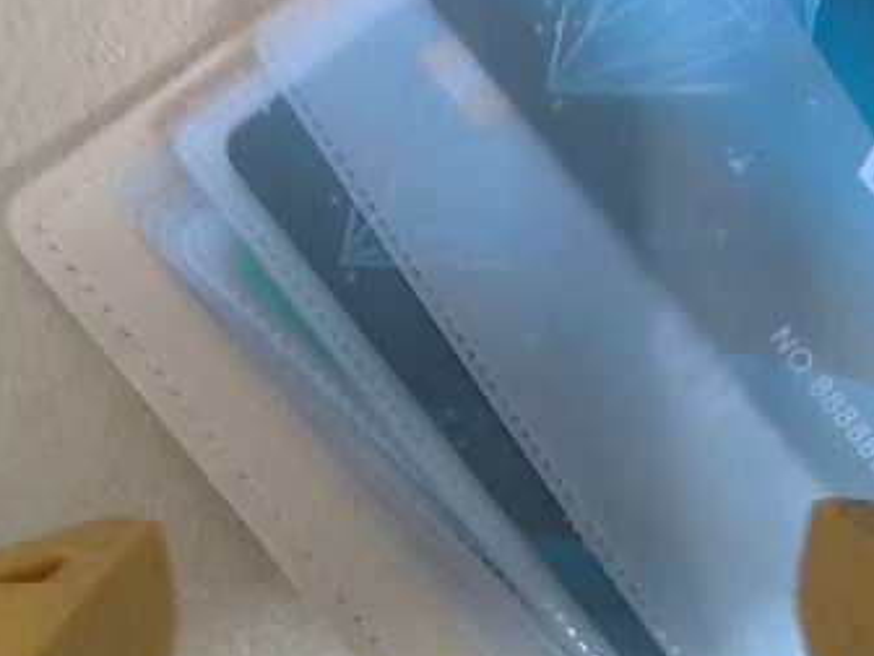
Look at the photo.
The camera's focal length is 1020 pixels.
| left or right the blue credit card @ (x=870, y=162) | right |
| the blue credit card @ (x=870, y=162) up/down offset (gripper frame) | 2.6 centimetres up |
| the blue credit card @ (x=870, y=162) camera range | 10.9 centimetres |
